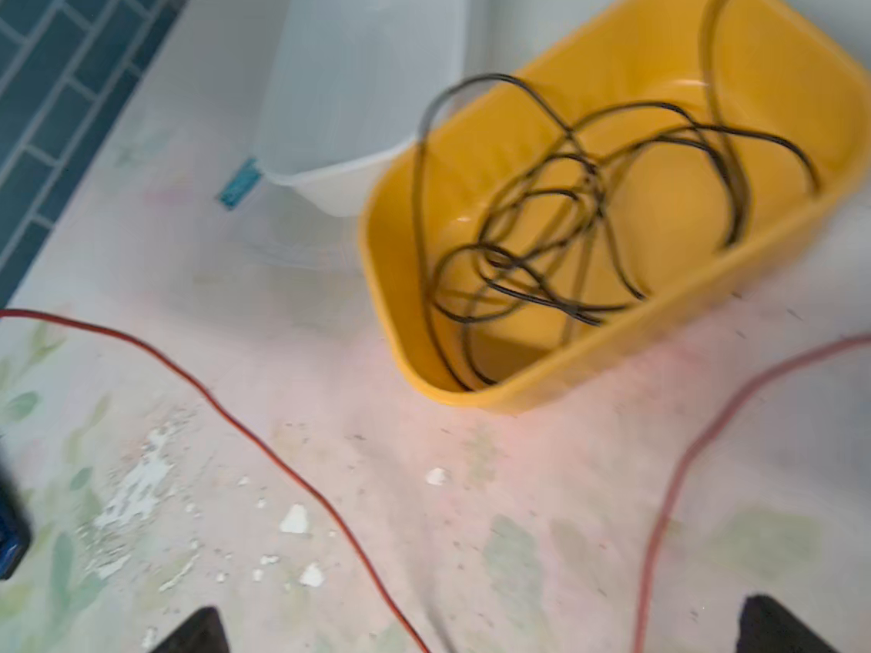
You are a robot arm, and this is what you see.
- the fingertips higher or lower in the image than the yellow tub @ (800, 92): Lower.
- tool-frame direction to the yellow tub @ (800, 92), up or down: Up.
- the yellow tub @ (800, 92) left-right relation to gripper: Right.
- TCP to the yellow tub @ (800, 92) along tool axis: 222 mm.
